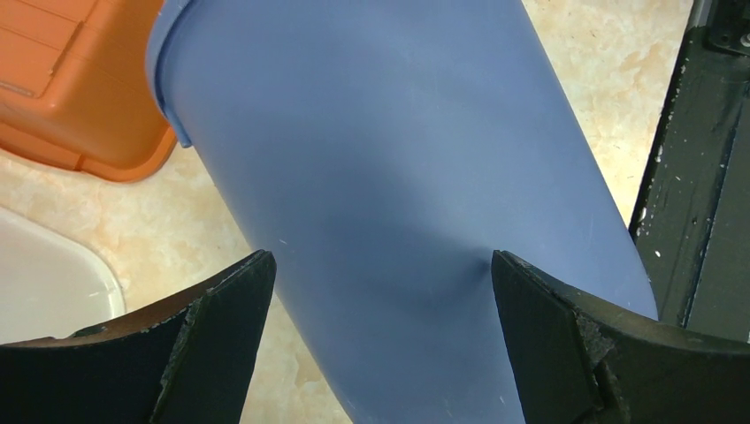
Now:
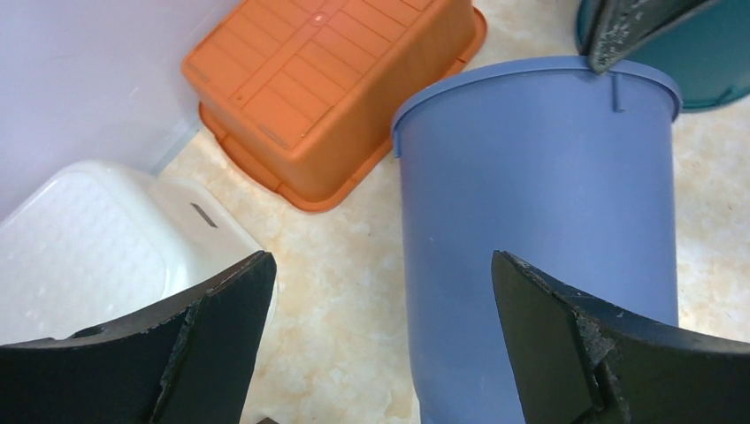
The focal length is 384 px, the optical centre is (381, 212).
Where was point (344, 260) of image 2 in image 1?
[194, 225]
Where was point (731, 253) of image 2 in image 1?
[606, 82]
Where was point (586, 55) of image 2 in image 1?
moved
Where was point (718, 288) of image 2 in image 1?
[602, 122]
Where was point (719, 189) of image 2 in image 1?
[579, 18]
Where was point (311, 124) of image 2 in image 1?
[60, 54]
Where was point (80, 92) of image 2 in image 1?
out of view
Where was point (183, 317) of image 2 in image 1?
on the gripper
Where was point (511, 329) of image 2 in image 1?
on the gripper
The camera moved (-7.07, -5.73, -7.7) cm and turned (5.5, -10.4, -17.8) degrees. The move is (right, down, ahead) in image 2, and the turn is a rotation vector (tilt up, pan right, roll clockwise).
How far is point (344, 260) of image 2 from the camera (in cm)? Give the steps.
Same point in image 1: (194, 225)
Lens distortion: small
Corrected for the turn = (194, 225) rotated by (-5.5, 10.4, 17.8) degrees = (272, 216)
Shift in x = 272 - 344 = -72 px
Pixels from centre = 272 - 381 = -109 px
Depth = (focal length * move right - pixels from centre * move ahead) / shift = (384 * (-7.07) - (-109) * (-7.7)) / (-72) = (-2714.88 - 839.3) / (-72) = -3554.18 / (-72) = 49.4 cm
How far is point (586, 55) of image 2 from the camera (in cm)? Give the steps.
Same point in image 1: it moved, so can't triangulate
Depth by eye ≈ 25.3 cm
